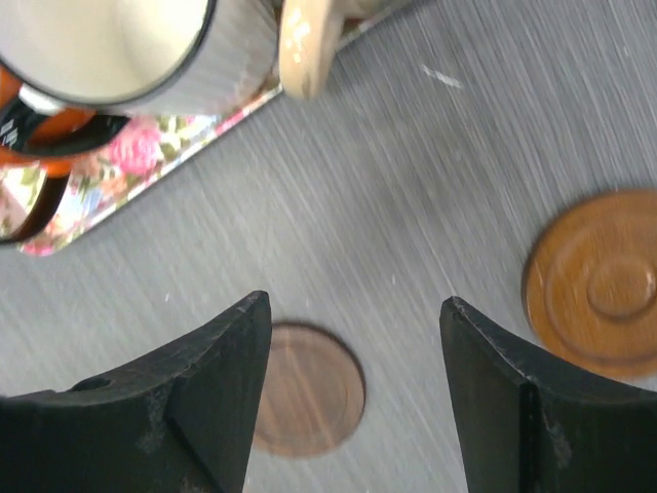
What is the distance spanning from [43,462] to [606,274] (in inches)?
10.26

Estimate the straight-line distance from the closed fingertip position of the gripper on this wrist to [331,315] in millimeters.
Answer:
120

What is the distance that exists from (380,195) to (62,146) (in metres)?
0.153

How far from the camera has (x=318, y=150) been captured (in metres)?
0.248

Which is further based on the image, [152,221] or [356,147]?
[152,221]

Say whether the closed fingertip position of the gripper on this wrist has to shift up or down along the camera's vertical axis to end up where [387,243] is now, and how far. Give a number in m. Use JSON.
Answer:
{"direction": "up", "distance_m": 0.021}

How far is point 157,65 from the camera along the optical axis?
16.3cm

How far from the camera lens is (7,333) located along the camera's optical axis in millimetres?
297

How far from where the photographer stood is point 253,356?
127 mm

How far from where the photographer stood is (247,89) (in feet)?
0.746

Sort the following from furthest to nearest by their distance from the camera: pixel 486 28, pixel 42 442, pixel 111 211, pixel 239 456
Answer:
pixel 111 211, pixel 486 28, pixel 239 456, pixel 42 442

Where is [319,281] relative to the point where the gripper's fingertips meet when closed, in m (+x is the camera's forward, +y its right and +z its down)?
(0.114, -0.013, 0.001)

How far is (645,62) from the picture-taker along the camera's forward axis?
217 mm

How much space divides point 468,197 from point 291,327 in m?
0.127

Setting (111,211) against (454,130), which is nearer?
(454,130)

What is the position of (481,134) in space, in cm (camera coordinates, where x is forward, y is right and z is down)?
(23.5, 8.3, -6.1)

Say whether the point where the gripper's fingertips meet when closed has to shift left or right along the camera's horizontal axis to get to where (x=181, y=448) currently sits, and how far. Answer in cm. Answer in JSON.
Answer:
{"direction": "left", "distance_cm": 3.4}

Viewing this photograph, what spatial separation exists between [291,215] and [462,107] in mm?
111

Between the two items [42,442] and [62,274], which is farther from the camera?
[62,274]

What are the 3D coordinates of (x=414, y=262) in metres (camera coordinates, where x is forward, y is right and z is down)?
(0.253, 0.050, 0.009)

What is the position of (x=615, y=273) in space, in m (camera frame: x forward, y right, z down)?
(0.233, 0.159, 0.015)

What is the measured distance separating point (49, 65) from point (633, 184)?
0.899ft

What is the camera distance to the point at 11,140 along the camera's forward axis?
6.94 inches

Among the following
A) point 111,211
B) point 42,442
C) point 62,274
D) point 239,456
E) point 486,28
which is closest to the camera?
point 42,442

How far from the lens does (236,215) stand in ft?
0.858

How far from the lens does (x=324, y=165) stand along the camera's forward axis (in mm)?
249

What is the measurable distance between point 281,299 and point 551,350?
0.526 ft
